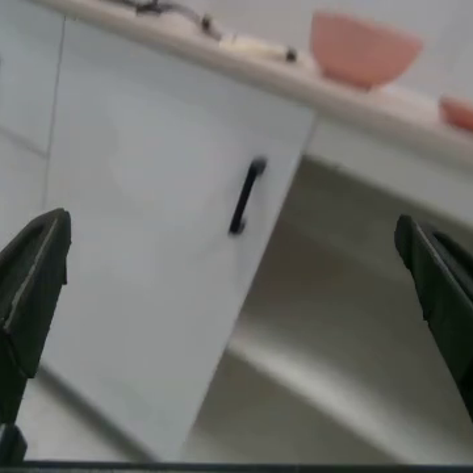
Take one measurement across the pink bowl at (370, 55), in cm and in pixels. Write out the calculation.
Actual size ≈ 12.5 cm
Edge pixels: (311, 40), (409, 65)
Size in pixels = √((409 − 311)² + (65 − 40)²) = 101 px
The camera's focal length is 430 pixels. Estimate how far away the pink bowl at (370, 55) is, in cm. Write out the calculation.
Distance from the camera = focal length × actual size ÷ size in pixels = 430 × 12.5 ÷ 101 = 53.2 cm
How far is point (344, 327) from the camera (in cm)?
76.0
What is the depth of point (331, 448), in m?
0.834
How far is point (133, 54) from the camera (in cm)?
56.3
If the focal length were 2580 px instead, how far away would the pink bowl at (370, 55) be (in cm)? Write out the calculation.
Distance from the camera = focal length × actual size ÷ size in pixels = 2580 × 12.5 ÷ 101 = 319.3 cm
